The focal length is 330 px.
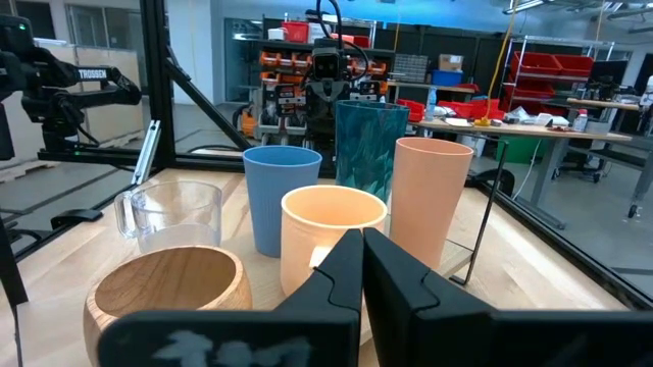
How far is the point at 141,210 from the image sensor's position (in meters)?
0.267

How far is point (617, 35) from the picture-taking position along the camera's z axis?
438.2 cm

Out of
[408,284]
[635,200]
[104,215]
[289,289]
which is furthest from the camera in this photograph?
[635,200]

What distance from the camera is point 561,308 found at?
37.4cm

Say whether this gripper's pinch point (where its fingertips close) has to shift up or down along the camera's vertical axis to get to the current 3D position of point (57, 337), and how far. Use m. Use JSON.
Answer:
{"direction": "down", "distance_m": 0.090}

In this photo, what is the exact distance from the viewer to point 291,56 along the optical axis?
7.434ft

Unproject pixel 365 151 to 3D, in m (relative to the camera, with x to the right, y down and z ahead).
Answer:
(0.044, -0.039, 0.385)

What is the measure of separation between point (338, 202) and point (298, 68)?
2.127 meters

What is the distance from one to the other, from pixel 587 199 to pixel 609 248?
3.943 feet

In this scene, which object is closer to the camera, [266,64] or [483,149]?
[266,64]

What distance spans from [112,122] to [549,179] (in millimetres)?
4516

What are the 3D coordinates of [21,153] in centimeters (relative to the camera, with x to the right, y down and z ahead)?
(-262.3, -27.4, 280.7)

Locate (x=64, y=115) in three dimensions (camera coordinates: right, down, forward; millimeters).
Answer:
(-577, -153, 717)

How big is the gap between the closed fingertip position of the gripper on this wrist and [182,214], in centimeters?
21.2

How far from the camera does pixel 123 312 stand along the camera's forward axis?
205mm

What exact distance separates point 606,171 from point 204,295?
529.6 cm

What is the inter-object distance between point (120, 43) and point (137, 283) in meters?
4.963

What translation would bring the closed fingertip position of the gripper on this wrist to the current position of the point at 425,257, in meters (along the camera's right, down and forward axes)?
(0.092, 0.057, 0.237)

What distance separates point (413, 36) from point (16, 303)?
4868 millimetres

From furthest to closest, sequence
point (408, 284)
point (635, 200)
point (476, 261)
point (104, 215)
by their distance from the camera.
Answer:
point (635, 200) > point (104, 215) > point (476, 261) > point (408, 284)

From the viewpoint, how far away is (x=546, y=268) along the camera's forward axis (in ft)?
1.485

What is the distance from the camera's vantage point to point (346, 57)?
59.6 centimetres

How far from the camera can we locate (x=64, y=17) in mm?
3607

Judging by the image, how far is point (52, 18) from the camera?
352.6 cm

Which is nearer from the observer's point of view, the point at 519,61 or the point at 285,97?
the point at 285,97

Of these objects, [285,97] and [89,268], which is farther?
[285,97]

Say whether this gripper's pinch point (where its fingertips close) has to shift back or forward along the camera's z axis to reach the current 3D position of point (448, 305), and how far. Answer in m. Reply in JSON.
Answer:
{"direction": "back", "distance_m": 0.051}
